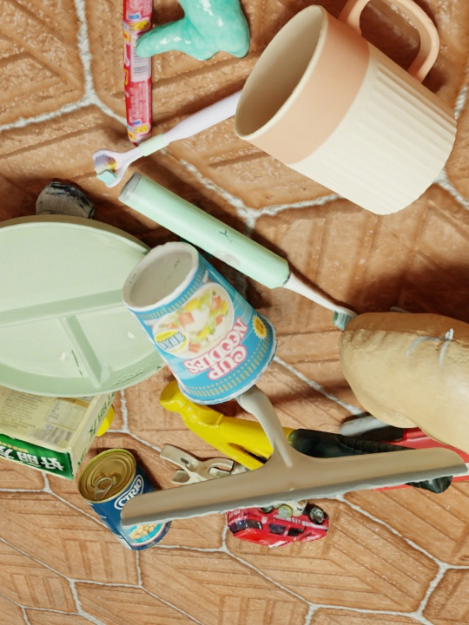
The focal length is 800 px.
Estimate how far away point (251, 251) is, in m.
0.614
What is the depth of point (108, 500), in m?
0.922
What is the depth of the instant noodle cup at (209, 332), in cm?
64.7
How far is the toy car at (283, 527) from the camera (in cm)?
88.7
